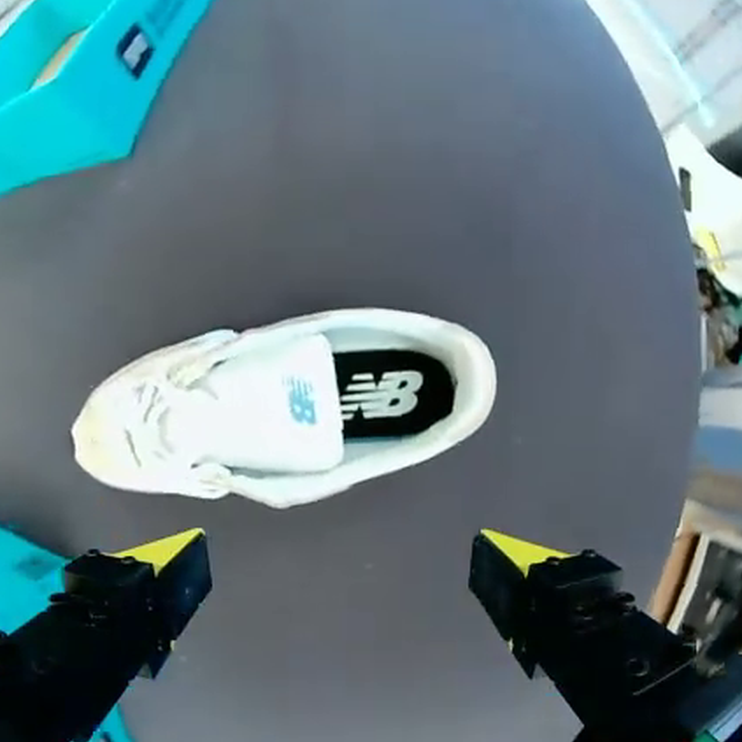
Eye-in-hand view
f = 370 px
Someone faces the lens and wants the white sneaker seen at (281, 414). Starting from the black insole seen at (399, 392), which way should they reach, their right or left?
[1] left
[2] right
2
In the camera's view, should the gripper head right or left to get from the black insole seen at (399, 392) to the white sneaker seen at (281, 414)?
[1] right
[2] left
2
